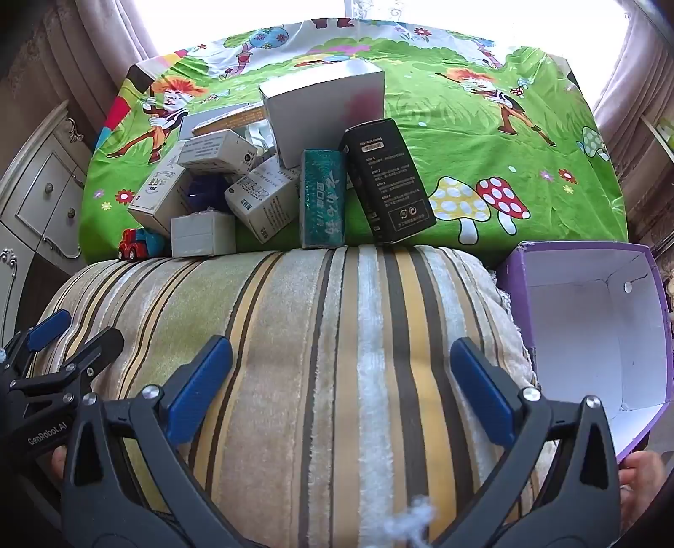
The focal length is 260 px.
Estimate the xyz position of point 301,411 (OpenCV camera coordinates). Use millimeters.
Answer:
(-14, 53, 80)

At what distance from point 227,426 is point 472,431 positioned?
87mm

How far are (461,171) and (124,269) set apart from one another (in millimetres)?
336

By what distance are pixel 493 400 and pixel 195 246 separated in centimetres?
20.6

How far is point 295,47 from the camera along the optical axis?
0.46 meters

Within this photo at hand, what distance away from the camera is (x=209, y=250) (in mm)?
178

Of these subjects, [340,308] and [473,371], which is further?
[340,308]

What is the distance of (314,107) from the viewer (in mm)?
154

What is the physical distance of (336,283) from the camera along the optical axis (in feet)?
0.42

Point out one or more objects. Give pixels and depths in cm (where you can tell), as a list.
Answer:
- teal box (322, 197): 17.3 cm
- empty purple box (590, 329)
- black box (386, 181): 16.3 cm
- toy truck (132, 244): 19.1 cm

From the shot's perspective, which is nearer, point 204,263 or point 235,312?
point 235,312

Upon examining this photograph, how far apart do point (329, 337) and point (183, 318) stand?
3.29 inches

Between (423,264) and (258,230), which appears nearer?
(423,264)

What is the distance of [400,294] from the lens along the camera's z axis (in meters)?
0.12

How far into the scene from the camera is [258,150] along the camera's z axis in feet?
0.62

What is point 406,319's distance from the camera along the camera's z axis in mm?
109

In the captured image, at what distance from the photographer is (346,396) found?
0.275ft

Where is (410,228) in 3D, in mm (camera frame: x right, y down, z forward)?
(46, -22, 167)
